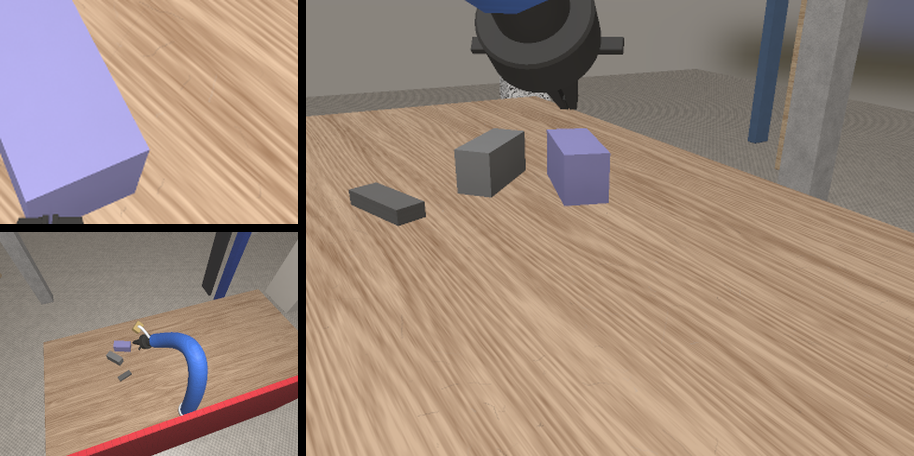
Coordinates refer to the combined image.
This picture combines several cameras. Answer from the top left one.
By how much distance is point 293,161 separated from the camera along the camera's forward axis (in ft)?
0.897

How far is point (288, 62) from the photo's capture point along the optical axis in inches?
11.55

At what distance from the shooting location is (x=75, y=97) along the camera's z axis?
21.6 centimetres

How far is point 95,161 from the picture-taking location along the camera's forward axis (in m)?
0.207

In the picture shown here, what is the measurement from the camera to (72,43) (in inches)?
8.83
